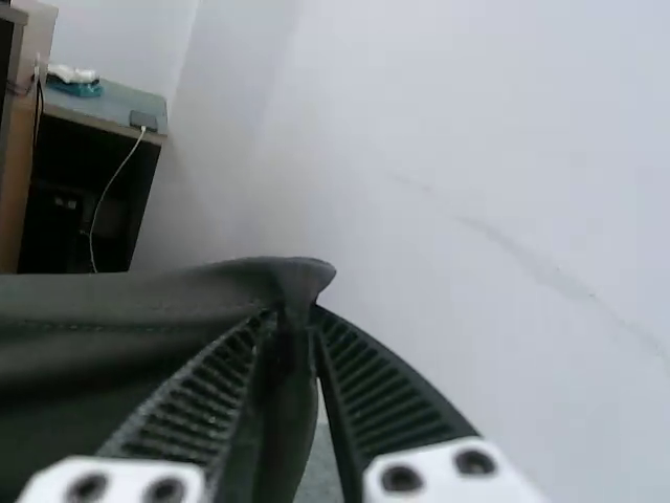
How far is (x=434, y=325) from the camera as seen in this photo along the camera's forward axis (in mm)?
591

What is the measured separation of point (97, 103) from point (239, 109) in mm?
644

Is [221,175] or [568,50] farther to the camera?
[221,175]

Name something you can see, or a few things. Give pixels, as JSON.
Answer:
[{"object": "dark olive shirt", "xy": [114, 314]}]

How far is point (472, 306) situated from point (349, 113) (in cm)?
39.4

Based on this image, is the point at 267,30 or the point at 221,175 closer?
the point at 267,30

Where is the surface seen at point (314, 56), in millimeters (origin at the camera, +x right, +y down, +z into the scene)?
(-27, -352, 891)

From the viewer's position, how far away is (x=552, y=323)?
46.9 cm

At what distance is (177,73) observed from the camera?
5.555ft

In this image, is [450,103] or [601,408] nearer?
[601,408]

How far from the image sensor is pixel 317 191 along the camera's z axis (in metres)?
0.842

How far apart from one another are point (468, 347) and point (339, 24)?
59.4cm

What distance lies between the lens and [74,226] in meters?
1.640

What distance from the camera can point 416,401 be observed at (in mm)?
92

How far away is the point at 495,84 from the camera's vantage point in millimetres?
550

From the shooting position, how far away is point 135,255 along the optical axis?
5.903ft

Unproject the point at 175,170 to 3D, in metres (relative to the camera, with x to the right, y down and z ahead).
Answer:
(-0.497, -0.240, 1.541)

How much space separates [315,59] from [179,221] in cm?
75.9
